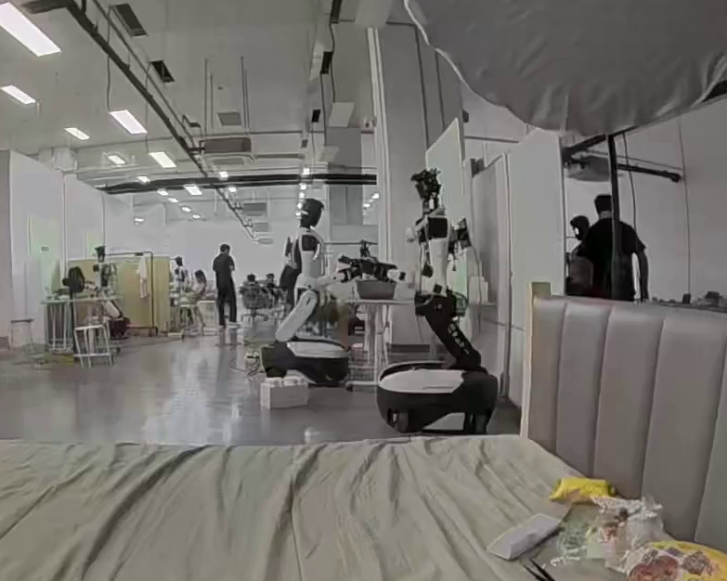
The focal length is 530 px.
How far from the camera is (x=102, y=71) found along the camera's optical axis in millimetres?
6961

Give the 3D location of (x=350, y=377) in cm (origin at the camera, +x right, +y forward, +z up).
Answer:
(-10.5, 467.5, -76.4)

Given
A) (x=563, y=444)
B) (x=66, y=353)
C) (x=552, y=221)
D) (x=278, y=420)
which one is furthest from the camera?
(x=66, y=353)

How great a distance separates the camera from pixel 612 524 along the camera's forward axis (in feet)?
2.227

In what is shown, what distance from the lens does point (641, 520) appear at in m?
0.685

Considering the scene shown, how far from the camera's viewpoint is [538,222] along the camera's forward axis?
3163 millimetres

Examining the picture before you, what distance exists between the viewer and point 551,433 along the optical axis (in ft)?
3.827

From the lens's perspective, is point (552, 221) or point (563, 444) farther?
point (552, 221)

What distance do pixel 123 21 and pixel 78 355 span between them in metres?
5.168

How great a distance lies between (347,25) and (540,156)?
5170mm

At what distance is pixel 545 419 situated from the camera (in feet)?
3.929

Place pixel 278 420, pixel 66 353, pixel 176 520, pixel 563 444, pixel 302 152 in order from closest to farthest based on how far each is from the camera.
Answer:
pixel 176 520 → pixel 563 444 → pixel 278 420 → pixel 66 353 → pixel 302 152

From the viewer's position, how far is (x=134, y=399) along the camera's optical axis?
381.8 cm

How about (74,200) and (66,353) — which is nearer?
(66,353)

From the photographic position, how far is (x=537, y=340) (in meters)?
1.269

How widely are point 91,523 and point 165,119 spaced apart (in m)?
7.902

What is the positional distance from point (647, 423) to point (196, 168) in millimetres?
7959

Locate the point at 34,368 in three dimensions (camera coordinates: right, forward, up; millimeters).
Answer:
(-3639, 5028, -808)

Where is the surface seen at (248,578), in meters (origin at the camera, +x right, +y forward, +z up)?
(-0.133, 0.601, -0.372)

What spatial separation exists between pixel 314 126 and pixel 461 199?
4.518 metres

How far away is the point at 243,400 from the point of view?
388.9cm

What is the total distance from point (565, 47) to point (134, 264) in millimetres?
7082

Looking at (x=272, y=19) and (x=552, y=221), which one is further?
(x=272, y=19)
